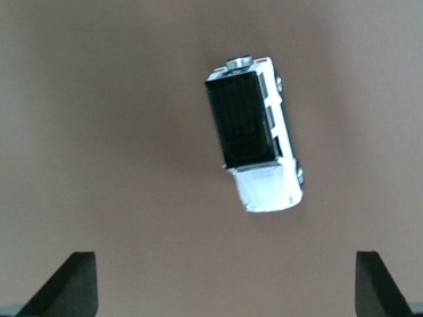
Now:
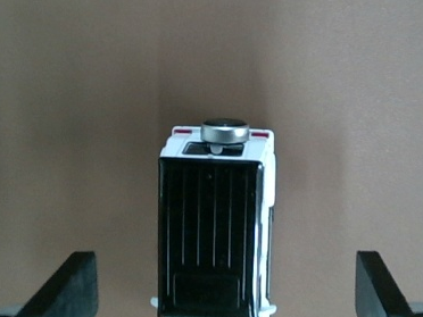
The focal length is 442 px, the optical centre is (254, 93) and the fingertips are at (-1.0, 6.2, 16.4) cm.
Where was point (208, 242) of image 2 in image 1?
[240, 121]
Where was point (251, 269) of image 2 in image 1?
[268, 132]
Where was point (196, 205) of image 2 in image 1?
[228, 102]
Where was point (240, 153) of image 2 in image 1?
[247, 70]
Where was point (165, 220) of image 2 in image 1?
[215, 114]
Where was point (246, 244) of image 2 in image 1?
[260, 117]
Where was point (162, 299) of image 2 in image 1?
[225, 158]
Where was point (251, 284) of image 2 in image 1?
[270, 140]
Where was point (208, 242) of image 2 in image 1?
[240, 121]
